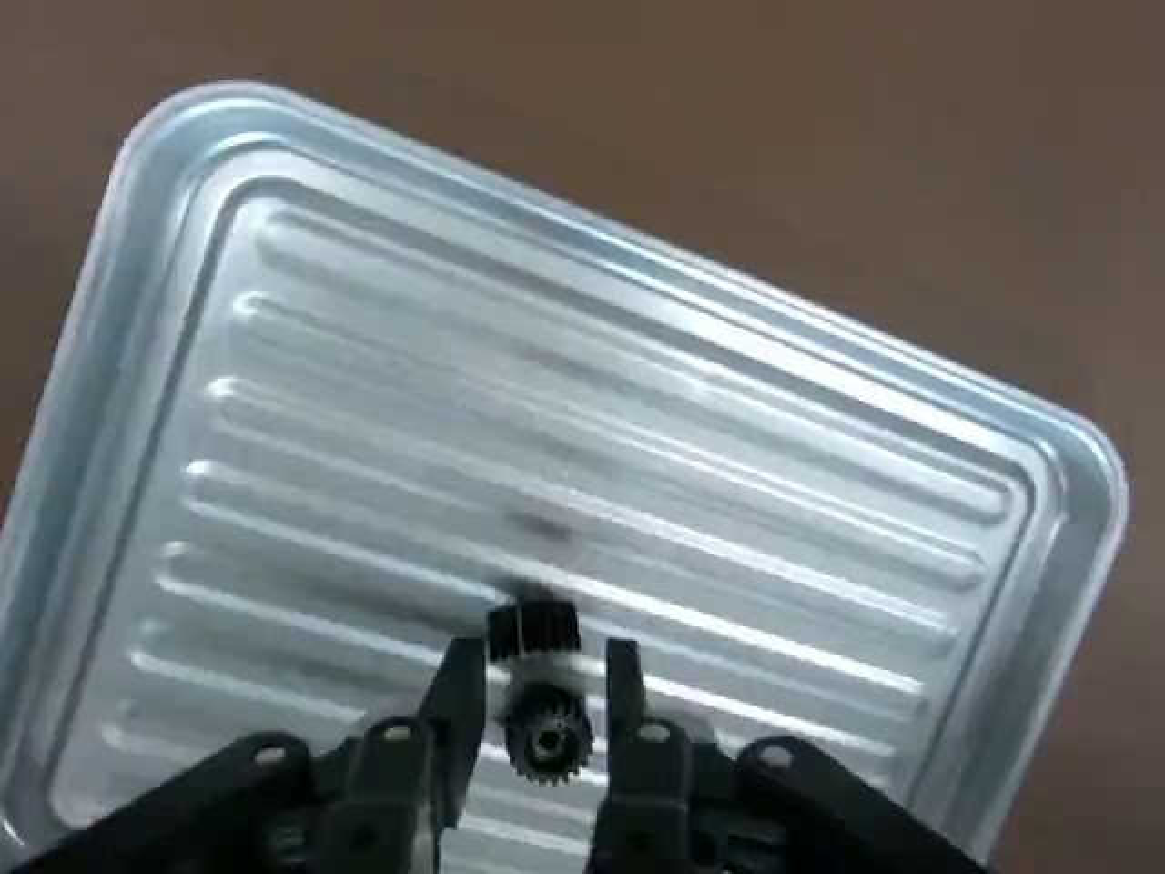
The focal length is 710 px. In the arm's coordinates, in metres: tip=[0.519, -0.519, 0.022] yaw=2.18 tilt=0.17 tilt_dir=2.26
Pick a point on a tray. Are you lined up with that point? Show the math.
Tray: pixel (601, 328)
Spot straight below the gripper: (542, 651)
Offset right in the image ≈ 0.016 m
Offset up in the image ≈ 0.077 m
Image right, in the arm's axes = (cos(yaw), sin(yaw)) = (cos(2.18), sin(2.18)) = (-0.572, 0.820)
Image up, in the arm's axes = (-sin(yaw), cos(yaw)) = (-0.820, -0.572)
Move = offset right × image right + offset up × image up = 0.016 × (-0.572, 0.820) + 0.077 × (-0.820, -0.572) = (-0.072, -0.031) m
Goal = tip + move = (0.519, -0.519) + (-0.072, -0.031) = (0.447, -0.550) m
Distance to move = √((-0.072)² + (-0.031)²) = 0.078 m
Lined up (within 0.02 m)? 0.078 ≥ 0.02, so no
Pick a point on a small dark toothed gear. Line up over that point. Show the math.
Small dark toothed gear: pixel (543, 740)
Spot straight below the gripper: (542, 651)
Offset right in the image ≈ 0.000 m
Offset up in the image ≈ -0.023 m
Image right, in the arm's axes = (cos(yaw), sin(yaw)) = (cos(2.18), sin(2.18)) = (-0.572, 0.820)
Image up, in the arm's axes = (-sin(yaw), cos(yaw)) = (-0.820, -0.572)
Move = offset right × image right + offset up × image up = 0.000 × (-0.572, 0.820) + (-0.023) × (-0.820, -0.572) = (0.019, 0.013) m
Goal = tip + move = (0.519, -0.519) + (0.019, 0.013) = (0.538, -0.506) m
Distance to move = √(0.019² + 0.013²) = 0.023 m
Lined up already (within 0.02 m)? 0.023 ≥ 0.02, so no
